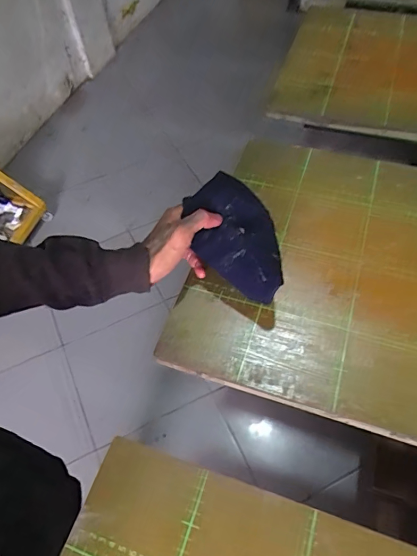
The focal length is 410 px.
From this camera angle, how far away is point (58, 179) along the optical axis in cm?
209.3

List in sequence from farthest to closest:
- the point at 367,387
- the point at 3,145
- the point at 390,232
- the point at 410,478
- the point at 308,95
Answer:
the point at 3,145 > the point at 410,478 > the point at 308,95 > the point at 390,232 > the point at 367,387

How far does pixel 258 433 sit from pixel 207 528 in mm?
1001

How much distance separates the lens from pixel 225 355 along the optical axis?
1.510 feet

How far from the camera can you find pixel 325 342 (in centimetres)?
46.3

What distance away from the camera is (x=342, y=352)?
45.7cm

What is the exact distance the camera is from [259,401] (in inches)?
52.93

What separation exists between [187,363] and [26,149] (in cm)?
194.4

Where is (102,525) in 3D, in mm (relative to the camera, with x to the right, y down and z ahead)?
(-95, 222, 372)

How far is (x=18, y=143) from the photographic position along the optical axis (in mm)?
2005

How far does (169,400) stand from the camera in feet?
4.631

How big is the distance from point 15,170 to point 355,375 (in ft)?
6.679

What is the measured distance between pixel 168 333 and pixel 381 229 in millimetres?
318

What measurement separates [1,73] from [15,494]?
193.6 cm

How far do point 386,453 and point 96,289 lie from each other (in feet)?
3.352

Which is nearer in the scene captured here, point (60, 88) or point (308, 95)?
point (308, 95)

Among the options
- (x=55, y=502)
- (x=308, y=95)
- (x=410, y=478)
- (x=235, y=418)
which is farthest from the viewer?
(x=235, y=418)

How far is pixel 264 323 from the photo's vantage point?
1.572 ft

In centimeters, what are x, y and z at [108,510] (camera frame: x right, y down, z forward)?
(-9.1, 21.3, 37.9)

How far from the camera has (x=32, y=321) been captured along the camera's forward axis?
4.699ft

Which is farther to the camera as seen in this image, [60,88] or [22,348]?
[60,88]

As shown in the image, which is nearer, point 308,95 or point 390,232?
point 390,232

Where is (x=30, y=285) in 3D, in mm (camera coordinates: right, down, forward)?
(-179, 8, 417)
